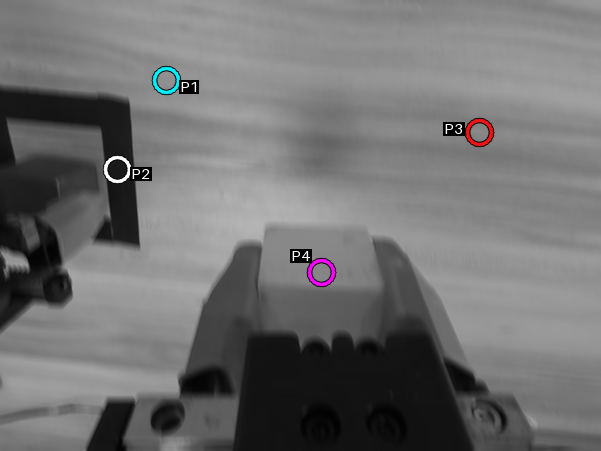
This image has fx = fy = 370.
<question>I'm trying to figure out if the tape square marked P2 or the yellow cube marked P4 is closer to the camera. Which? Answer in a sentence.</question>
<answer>In the comparison between the tape square marked P2 and the yellow cube marked P4, the closer to the camera is the yellow cube.</answer>
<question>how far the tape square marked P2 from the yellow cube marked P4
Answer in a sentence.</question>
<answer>The yellow cube marked P4 lies at a distance from the tape square marked P2 of about 0.188 m.</answer>
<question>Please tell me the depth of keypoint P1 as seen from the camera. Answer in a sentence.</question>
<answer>Keypoint P1 is at a depth of 0.222 m.</answer>
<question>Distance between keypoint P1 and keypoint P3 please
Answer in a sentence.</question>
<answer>The distance separating keypoint P1 and keypoint P3 is roughly 0.194 m.</answer>
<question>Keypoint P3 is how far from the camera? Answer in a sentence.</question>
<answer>The camera sees keypoint P3 at a depth of 0.226 m.</answer>
